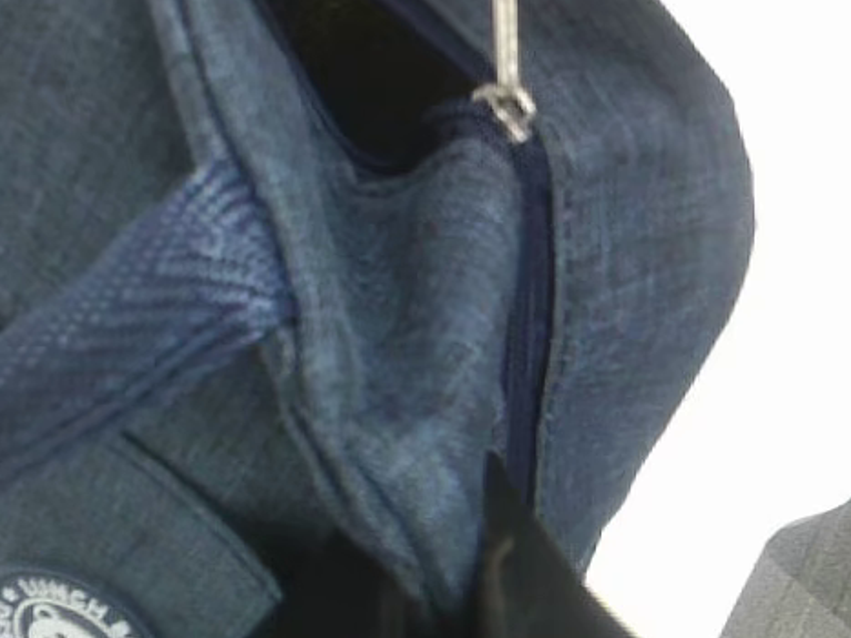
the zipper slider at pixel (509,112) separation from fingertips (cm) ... 5.8
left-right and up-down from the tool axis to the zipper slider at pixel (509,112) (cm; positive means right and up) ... (0.9, 5.5)
